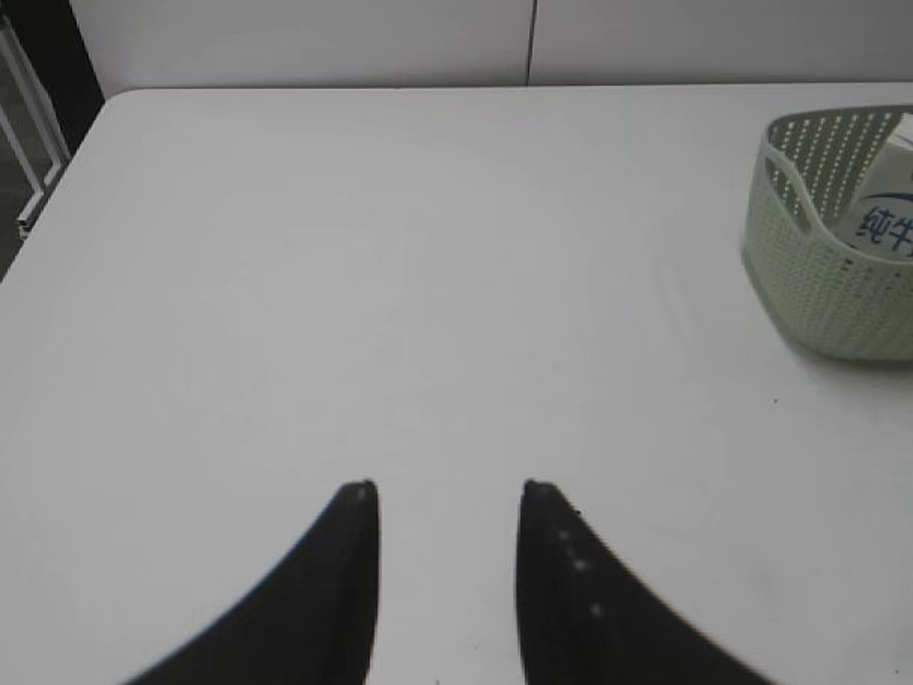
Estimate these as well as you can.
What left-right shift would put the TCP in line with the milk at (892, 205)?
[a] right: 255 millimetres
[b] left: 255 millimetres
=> a
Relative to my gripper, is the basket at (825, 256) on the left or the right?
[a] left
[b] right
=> b
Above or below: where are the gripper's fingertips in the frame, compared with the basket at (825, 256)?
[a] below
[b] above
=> a
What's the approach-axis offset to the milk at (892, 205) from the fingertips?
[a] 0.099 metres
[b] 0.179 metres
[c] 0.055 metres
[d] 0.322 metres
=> d
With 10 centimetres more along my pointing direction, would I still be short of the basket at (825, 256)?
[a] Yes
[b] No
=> a
